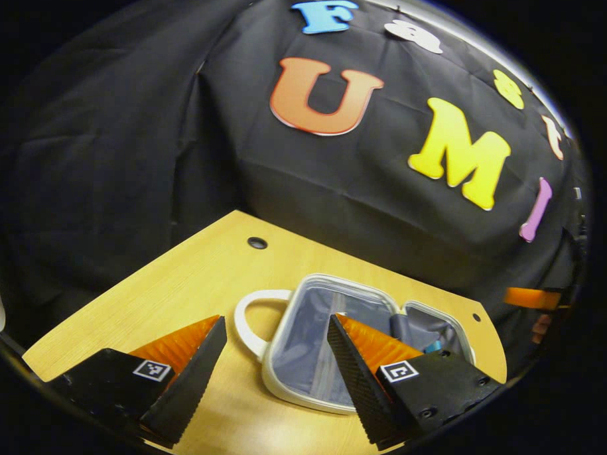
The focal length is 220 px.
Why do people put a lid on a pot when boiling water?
A lid traps heat so the water boils faster.

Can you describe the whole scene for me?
A light wooden table stands in front of a black cloth backdrop, with large colourful letters fixed to the cloth. On the table is a clear case with white edges and a white handle. Two black and orange gripper fingers reach in from the bottom of the view.

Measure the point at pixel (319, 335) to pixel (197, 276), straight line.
roughly 0.241 m

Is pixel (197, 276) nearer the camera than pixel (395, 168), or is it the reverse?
pixel (197, 276)

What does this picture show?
It shows a robot gripper over a wooden table holding a clear case with a white handle, with colourful letters on a black cloth behind.

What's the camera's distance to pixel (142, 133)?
roughly 0.397 m

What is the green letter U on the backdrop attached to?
The U is orange, and it's on black cloth.

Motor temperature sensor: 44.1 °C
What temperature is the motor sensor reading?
44.1 °C

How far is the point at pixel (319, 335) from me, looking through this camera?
roughly 0.241 m

